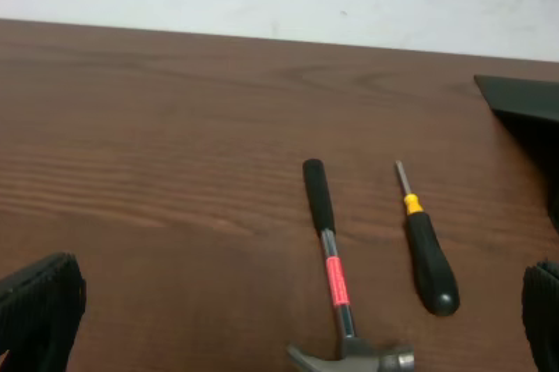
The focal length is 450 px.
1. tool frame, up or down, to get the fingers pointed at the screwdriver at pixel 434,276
down
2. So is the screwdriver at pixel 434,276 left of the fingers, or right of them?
right
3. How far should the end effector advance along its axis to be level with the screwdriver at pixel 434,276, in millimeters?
138
